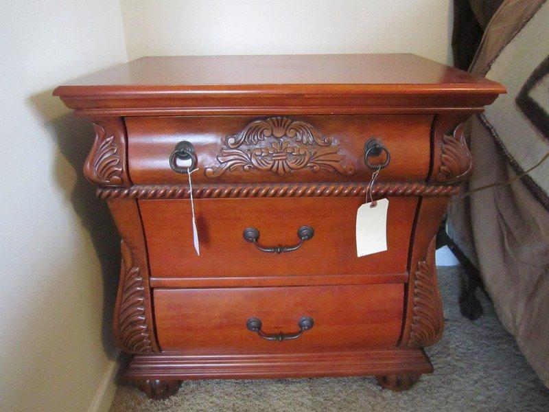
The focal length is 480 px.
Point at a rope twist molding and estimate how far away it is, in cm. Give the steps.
Location: (275, 191)
Opposite edges: (97, 191), (456, 188)
Size in pixels = √((456 − 97)² + (191 − 188)²) = 359 px
Actual size ≈ 55.6 cm
Distance = focal length × actual size ÷ size in pixels = 480 × 55.6 ÷ 359 = 74.3 cm
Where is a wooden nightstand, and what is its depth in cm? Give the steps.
Location: (277, 209)
Opposite edges: (119, 229), (469, 171)
Size in pixels = √((469 − 119)² + (229 − 171)²) = 355 px
Actual size ≈ 58.0 cm
Distance = focal length × actual size ÷ size in pixels = 480 × 58.0 ÷ 355 = 78.4 cm
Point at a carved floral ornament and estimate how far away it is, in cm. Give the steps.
Location: (280, 150)
Opposite edges: (221, 148), (337, 150)
Size in pixels = √((337 − 221)² + (150 − 148)²) = 116 px
Actual size ≈ 17.6 cm
Distance = focal length × actual size ÷ size in pixels = 480 × 17.6 ÷ 116 = 72.8 cm
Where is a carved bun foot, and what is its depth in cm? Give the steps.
Location: (158, 388)
Opposite edges: (135, 385), (178, 388)
Size in pixels = √((178 − 135)² + (388 − 385)²) = 43 px
Actual size ≈ 8.4 cm
Distance = focal length × actual size ÷ size in pixels = 480 × 8.4 ÷ 43 = 93.8 cm
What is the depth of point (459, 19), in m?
1.061
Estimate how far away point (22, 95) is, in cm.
70.7
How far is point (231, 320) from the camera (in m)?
0.860
